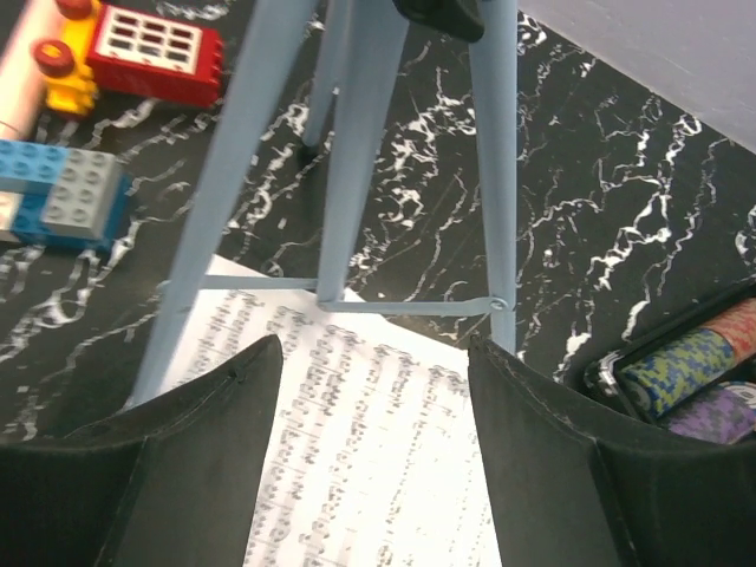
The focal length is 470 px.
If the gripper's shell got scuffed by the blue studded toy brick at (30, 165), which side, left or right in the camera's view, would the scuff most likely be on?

Left.

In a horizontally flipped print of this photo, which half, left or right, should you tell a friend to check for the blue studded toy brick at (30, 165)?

Right.

